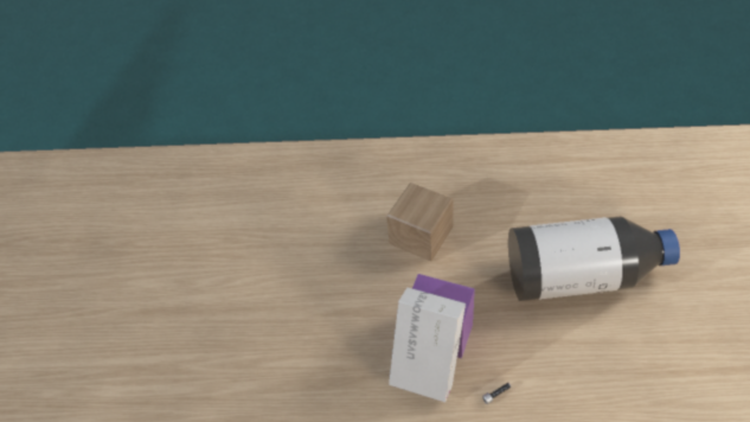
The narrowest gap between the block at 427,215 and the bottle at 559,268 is 6 cm.
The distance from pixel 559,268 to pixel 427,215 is 12 cm.
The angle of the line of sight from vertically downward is 39 deg.
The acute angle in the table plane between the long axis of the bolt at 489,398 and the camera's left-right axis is 29 deg.
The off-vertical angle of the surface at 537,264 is 52 deg.
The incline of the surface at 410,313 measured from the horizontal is 66 deg.
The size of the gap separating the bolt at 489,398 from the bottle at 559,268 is 7 cm.
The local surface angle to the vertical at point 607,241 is 76 deg.
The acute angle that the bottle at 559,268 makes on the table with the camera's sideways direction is 4 deg.
